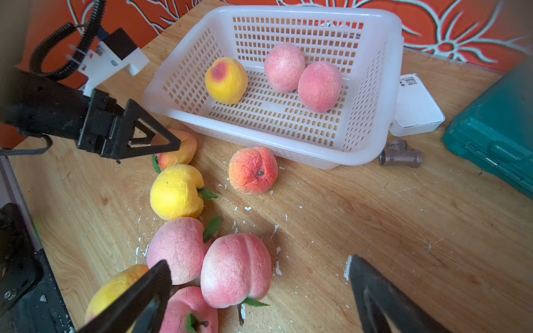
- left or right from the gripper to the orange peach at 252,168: Left.
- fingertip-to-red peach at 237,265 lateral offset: Left: 1 inch.
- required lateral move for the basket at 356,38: Right.
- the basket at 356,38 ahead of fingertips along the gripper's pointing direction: 12 inches.
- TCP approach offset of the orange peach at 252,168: 6 inches.
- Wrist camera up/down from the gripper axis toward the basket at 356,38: Up.
